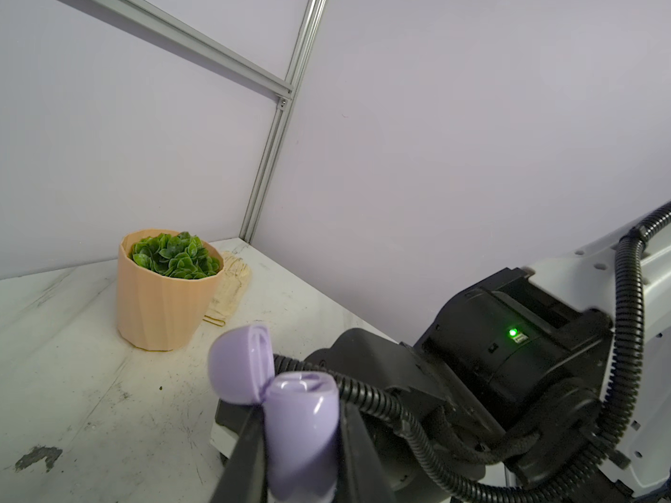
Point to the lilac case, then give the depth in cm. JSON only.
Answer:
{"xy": [302, 445], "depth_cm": 8.0}

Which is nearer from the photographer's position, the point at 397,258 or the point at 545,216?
the point at 545,216

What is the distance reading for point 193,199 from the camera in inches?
27.50

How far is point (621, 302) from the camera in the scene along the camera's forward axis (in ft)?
0.585

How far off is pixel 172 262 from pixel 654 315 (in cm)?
45.6

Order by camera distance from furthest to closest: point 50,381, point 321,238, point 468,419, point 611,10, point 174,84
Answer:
point 321,238, point 611,10, point 174,84, point 50,381, point 468,419

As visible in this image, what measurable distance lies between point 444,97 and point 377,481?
74.4cm

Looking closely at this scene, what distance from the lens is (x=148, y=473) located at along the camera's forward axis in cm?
29.9

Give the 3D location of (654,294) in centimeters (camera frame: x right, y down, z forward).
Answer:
(17.6, 2.2, 19.8)

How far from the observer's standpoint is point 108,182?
0.509 m

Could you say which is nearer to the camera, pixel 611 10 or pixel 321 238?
pixel 611 10

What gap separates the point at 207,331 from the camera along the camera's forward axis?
502 mm

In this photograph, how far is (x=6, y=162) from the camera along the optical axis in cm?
37.8

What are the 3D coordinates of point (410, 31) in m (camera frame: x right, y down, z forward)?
(0.155, -0.440, 0.692)

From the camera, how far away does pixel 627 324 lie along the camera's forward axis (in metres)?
0.171

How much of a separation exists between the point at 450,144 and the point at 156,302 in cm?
62.6

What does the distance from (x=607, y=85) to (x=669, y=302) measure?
22.12 inches

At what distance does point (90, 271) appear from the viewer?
49.9cm
